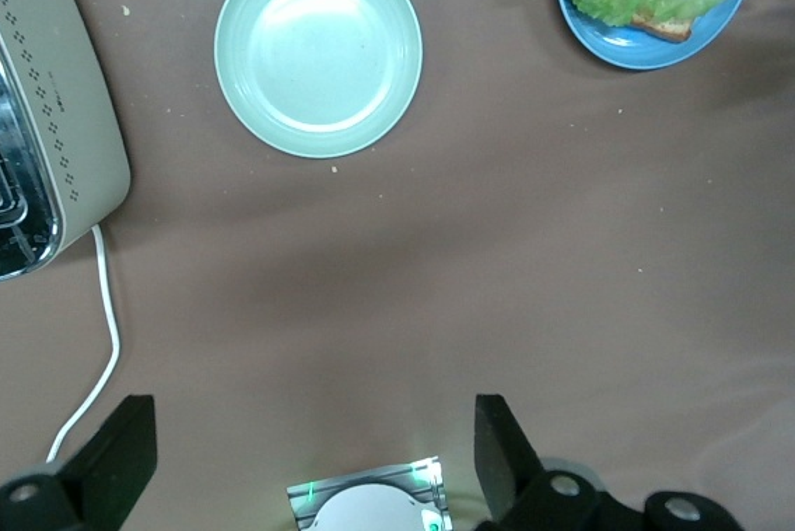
how much further forward from the jaw tips to the toaster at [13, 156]
[centimetres] Return JSON. -> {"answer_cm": 21.2}
left/right + up/down from the tool axis to the toaster
[centimetres] Return JSON. Positive means right and down. -> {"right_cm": -22.2, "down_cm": -7.4}
Ignoring left-right and up-down, how far ahead of the fingers along the tool axis is the mint-green plate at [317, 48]? [centimetres] Return JSON. -> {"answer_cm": 39.0}
How should I move — left/right, up/down — so the gripper aims at the mint-green plate? [centimetres] Return JSON. Use signs: + is right and down. -> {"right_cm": -2.5, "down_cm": -17.9}
